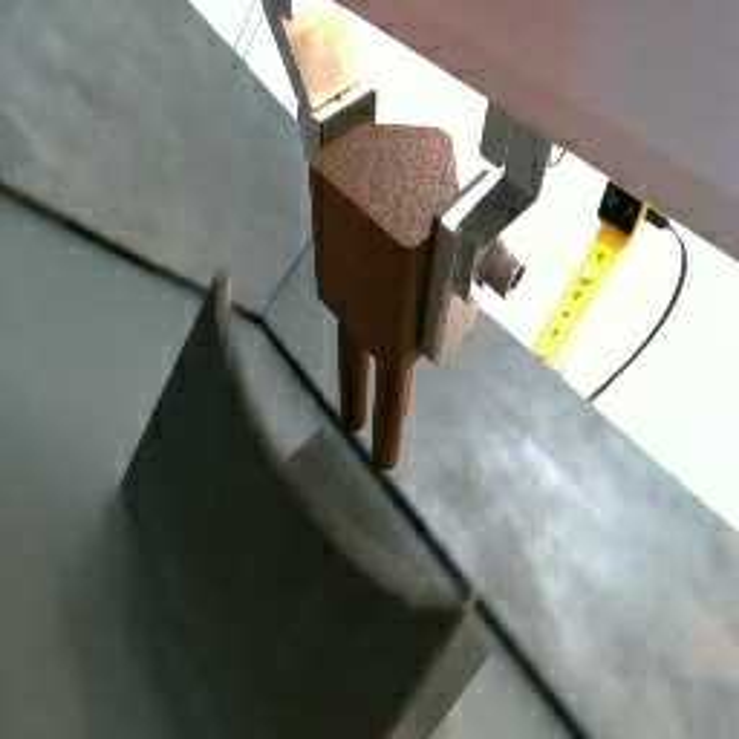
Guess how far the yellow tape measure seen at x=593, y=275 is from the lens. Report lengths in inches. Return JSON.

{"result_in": 19.3}

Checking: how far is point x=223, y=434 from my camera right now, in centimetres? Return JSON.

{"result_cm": 14.8}

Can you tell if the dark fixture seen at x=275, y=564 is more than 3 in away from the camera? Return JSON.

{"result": true}

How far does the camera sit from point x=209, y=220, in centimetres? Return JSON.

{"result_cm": 41.8}

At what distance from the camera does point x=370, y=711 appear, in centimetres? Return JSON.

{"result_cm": 10.9}

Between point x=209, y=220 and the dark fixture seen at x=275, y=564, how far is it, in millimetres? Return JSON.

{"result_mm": 344}

